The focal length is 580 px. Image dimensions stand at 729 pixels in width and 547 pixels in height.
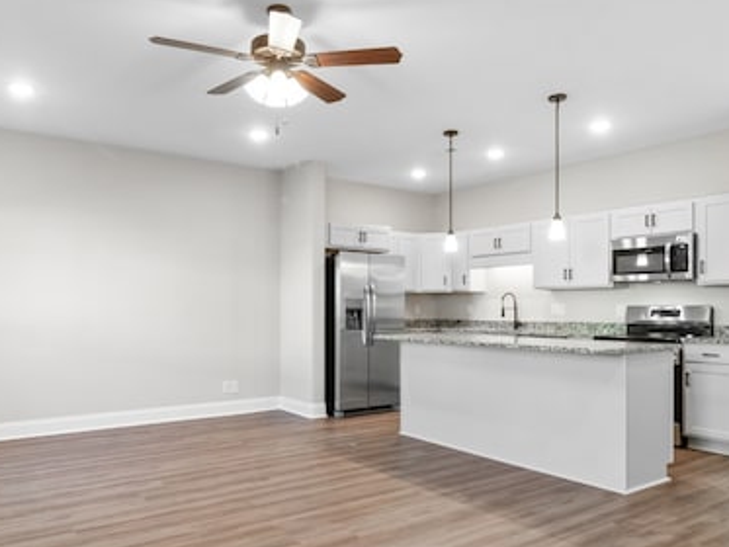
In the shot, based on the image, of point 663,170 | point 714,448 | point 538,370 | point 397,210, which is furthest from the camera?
point 397,210

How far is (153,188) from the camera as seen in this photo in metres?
6.09

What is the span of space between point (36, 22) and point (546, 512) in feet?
13.6

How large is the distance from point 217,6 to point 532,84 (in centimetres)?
239

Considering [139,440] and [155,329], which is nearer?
[139,440]

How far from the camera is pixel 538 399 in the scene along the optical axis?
4.38 m

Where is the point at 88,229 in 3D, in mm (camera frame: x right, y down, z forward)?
(-2730, -425, 5630)

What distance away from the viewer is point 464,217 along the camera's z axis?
8.27 metres

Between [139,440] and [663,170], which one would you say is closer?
[139,440]

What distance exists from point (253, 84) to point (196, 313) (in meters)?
3.47

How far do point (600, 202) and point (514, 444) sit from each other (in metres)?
3.27

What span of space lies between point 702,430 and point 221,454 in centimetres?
413

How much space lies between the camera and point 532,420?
4417mm

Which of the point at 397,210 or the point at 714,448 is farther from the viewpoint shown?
the point at 397,210

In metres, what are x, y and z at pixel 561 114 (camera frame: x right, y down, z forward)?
(1.63, -1.31, 5.21)

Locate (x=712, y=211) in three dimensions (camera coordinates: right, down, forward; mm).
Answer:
(3055, -514, 5525)

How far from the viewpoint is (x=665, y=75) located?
4450 millimetres

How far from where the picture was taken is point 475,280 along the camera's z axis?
25.9 feet

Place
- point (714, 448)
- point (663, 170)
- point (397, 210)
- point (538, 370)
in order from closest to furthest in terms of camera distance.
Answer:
point (538, 370) < point (714, 448) < point (663, 170) < point (397, 210)

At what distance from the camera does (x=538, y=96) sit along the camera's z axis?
4812mm

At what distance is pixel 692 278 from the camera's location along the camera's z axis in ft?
18.4

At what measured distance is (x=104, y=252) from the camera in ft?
18.7

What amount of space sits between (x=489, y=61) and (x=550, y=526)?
2.96m
